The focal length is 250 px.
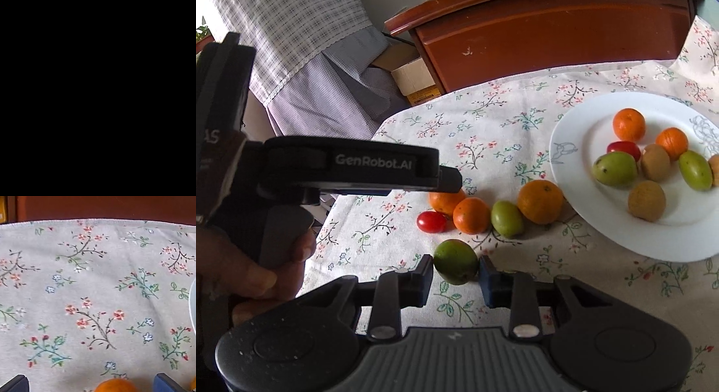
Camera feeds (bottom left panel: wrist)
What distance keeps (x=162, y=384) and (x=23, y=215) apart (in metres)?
0.258

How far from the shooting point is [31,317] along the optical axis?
0.221m

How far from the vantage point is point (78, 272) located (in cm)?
26.8

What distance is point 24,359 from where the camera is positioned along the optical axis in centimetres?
19.2

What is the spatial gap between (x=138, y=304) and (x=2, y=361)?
0.141 m

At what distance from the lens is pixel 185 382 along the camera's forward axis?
0.201 m

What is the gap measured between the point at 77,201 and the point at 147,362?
0.208 meters

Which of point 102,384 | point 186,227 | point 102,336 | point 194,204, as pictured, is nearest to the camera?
point 102,384

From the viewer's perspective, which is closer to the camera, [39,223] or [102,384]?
[102,384]

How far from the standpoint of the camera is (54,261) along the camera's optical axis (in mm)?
273

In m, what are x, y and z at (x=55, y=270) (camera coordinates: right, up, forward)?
(-0.046, 0.025, 0.265)

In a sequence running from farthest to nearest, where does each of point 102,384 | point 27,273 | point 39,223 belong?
point 39,223
point 27,273
point 102,384

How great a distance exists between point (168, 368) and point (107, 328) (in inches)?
2.61

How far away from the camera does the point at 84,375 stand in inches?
7.54

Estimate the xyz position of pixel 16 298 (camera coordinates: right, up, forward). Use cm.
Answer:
(-7.8, -0.4, 23.2)

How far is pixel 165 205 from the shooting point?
33.1cm

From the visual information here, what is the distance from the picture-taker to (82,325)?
225mm

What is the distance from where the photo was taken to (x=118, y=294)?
256 mm

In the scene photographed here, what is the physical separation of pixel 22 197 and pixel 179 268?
8.41 inches

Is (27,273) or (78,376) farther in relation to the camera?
(27,273)

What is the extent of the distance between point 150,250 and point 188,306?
0.088 metres

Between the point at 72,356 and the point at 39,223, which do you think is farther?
the point at 39,223

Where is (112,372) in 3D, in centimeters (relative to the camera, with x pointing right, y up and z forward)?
(1.2, -6.4, 19.7)
